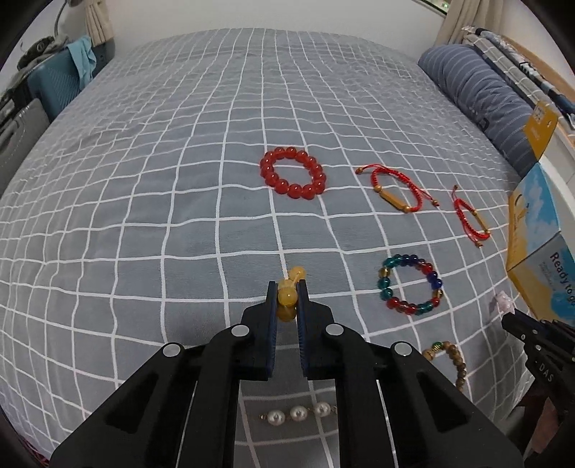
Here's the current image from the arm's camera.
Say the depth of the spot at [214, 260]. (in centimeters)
It's 16.5 cm away.
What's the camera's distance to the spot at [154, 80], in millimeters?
The depth is 406 mm.
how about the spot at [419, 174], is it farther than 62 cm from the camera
No
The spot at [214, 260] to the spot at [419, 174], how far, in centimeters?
About 27.5 cm apart.
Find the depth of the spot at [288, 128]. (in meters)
0.277 m from the camera.
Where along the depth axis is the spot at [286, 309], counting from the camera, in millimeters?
It's about 106 mm away.
